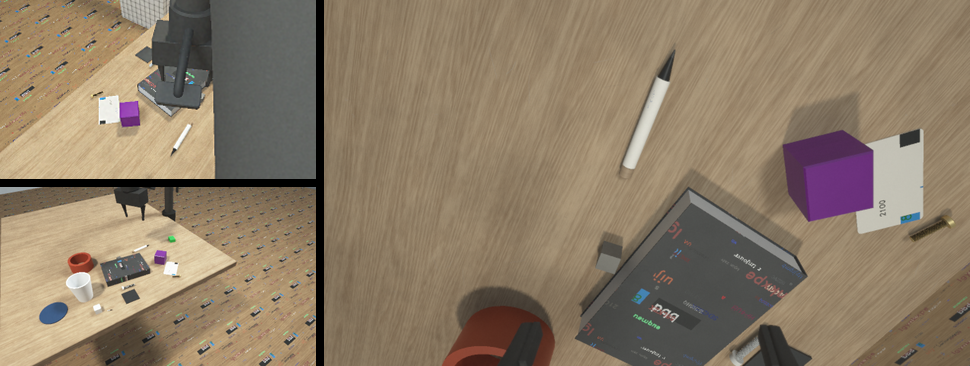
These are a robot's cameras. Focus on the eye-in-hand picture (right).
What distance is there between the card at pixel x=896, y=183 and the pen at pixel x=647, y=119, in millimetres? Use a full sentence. The pen at pixel x=647, y=119 lies at a distance from the card at pixel x=896, y=183 of about 212 mm.
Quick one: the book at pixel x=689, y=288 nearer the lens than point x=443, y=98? No
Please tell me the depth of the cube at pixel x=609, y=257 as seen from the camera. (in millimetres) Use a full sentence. The cube at pixel x=609, y=257 appears at a camera distance of 310 mm.
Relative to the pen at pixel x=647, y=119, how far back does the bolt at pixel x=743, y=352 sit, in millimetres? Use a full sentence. The bolt at pixel x=743, y=352 is more remote from the camera than the pen at pixel x=647, y=119 by 112 mm.
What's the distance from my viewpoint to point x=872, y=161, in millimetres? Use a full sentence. Point x=872, y=161 has a depth from the camera of 235 mm.
